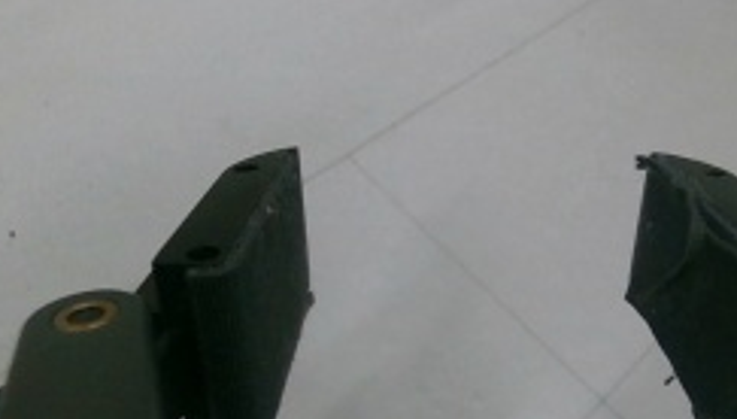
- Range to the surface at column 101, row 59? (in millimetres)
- 201 millimetres
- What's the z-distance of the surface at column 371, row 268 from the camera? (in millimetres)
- 165 millimetres
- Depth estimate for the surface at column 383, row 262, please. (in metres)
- 0.166 metres
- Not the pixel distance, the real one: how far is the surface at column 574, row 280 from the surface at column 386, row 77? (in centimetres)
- 8.4 centimetres
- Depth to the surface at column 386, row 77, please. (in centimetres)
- 20.3 centimetres
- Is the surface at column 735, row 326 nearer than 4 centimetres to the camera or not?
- No
